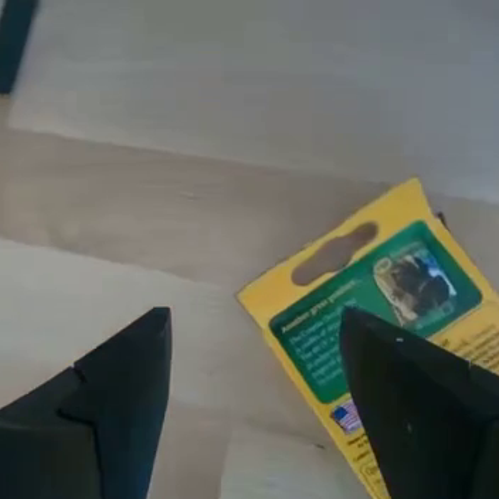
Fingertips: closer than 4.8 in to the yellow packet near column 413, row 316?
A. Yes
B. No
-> A.
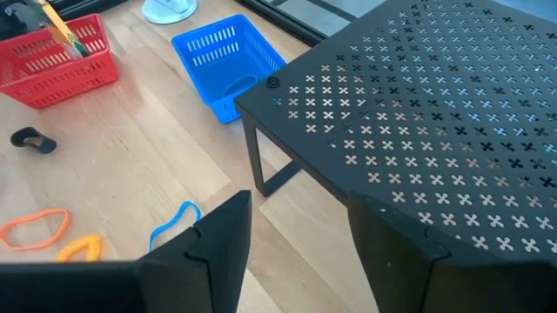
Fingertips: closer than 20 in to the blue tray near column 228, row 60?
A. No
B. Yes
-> B.
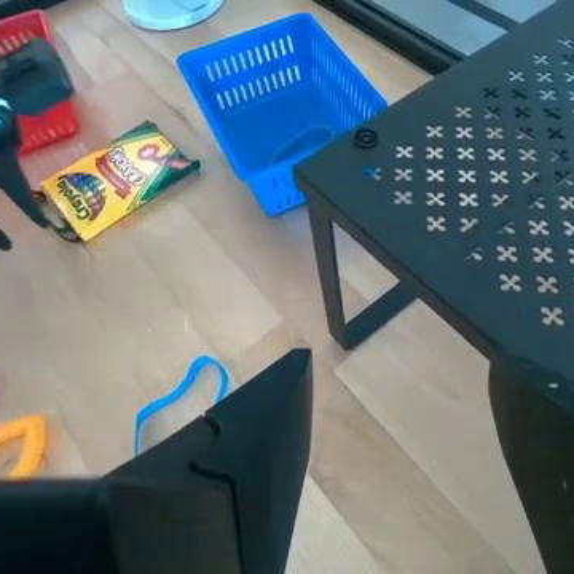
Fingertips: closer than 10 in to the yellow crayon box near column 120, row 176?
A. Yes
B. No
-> B.
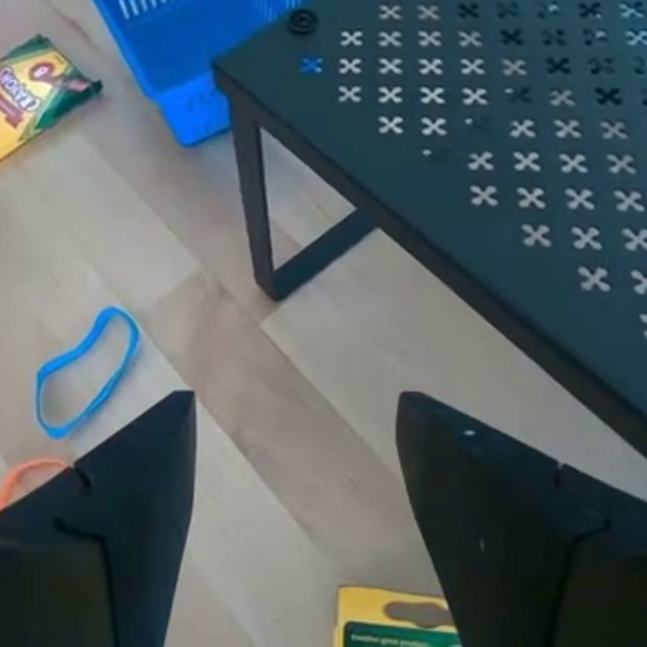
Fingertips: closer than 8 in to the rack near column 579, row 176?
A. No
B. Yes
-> B.
